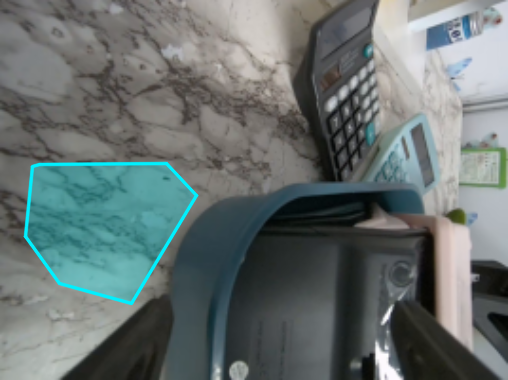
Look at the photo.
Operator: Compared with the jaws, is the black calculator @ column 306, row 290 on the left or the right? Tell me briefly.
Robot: Going by the photo, right.
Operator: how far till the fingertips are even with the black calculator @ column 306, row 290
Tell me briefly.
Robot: 23 mm or so.
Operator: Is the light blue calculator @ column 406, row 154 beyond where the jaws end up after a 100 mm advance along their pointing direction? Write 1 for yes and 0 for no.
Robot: 1
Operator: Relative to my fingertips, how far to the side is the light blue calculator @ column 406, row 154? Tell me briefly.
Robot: About 158 mm to the right, I think.
